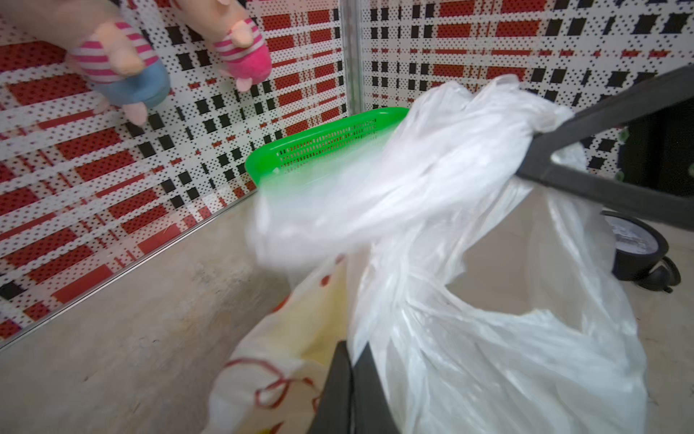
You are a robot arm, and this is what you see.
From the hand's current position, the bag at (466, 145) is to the right.
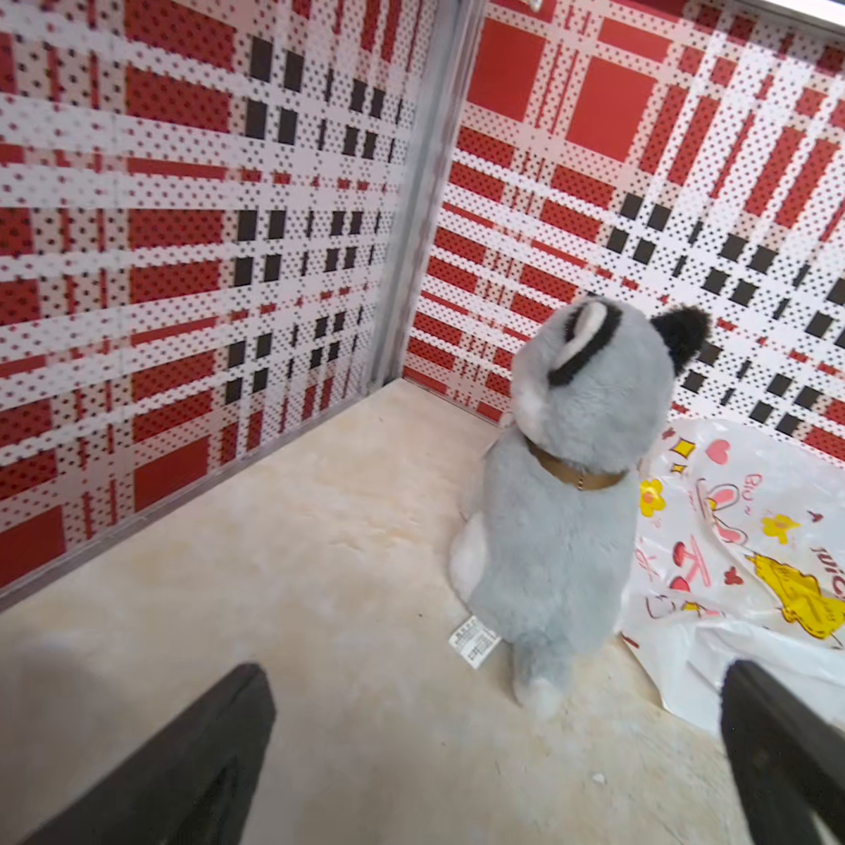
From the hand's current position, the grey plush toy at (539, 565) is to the right.
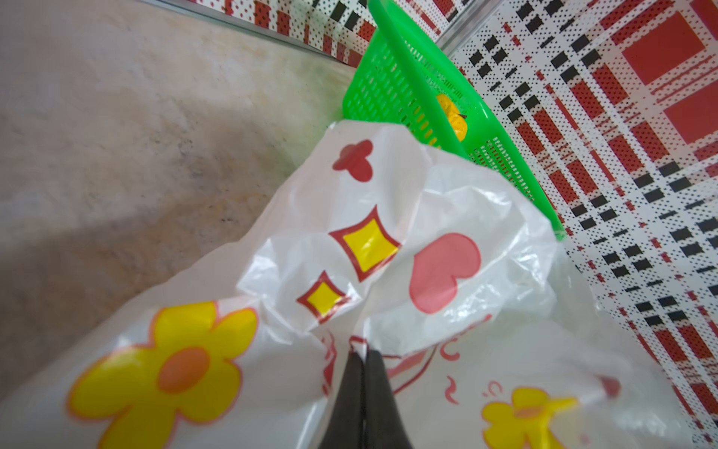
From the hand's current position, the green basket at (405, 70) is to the right.
